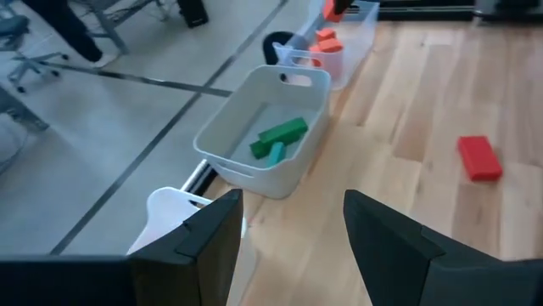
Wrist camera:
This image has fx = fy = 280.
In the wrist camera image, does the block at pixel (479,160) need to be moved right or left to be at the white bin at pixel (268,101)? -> Left
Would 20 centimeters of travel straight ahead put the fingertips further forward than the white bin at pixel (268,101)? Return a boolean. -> False
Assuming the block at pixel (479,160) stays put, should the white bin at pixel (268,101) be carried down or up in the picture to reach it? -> Down
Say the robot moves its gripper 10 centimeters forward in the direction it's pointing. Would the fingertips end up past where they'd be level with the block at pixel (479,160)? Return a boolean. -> False
